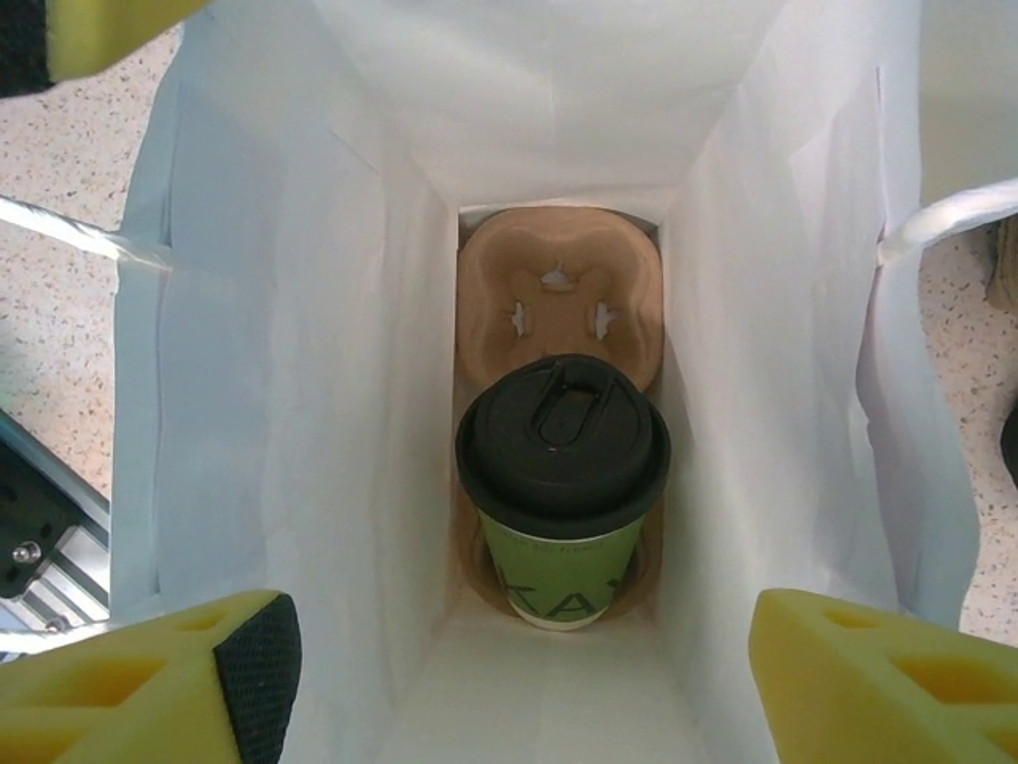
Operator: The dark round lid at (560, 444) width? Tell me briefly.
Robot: Somewhere near 83 mm.
